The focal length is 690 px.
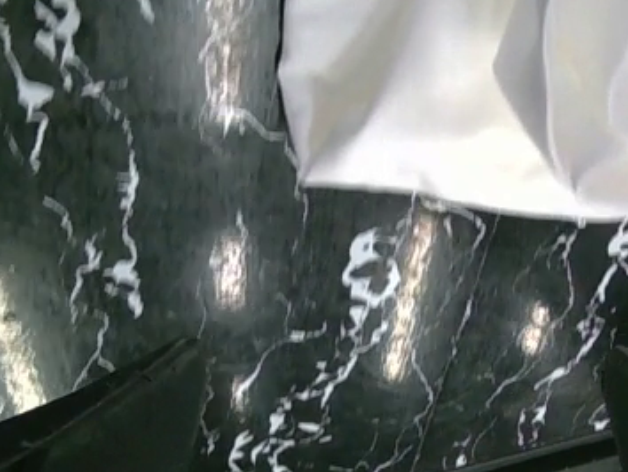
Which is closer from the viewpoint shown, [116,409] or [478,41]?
[116,409]

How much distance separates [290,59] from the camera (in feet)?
0.673

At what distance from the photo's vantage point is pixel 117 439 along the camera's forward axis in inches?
4.21

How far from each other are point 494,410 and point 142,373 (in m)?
0.301

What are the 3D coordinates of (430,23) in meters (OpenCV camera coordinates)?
(0.033, -0.060, 0.195)

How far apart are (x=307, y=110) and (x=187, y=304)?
94 millimetres

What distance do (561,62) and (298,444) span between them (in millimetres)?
255

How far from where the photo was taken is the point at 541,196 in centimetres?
23.2

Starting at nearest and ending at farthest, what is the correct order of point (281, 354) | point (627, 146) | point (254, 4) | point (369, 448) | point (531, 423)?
1. point (627, 146)
2. point (254, 4)
3. point (281, 354)
4. point (369, 448)
5. point (531, 423)

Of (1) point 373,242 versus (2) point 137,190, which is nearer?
(2) point 137,190

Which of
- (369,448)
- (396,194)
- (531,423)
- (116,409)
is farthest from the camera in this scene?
(531,423)

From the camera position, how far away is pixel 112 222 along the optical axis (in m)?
0.232

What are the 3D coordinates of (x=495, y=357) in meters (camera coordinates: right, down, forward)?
(0.094, 0.063, 0.345)

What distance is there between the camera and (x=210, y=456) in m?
0.334

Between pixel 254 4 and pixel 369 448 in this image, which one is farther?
pixel 369 448

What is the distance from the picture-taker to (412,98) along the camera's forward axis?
0.656 feet

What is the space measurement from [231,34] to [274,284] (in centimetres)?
10.2

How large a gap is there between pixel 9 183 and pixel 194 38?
0.069 metres

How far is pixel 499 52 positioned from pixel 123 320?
16.2 centimetres

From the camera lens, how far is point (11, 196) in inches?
8.57

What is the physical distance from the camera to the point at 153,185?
0.745ft

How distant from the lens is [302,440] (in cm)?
34.7

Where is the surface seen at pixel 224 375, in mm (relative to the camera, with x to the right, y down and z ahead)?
(-37, 59, 297)
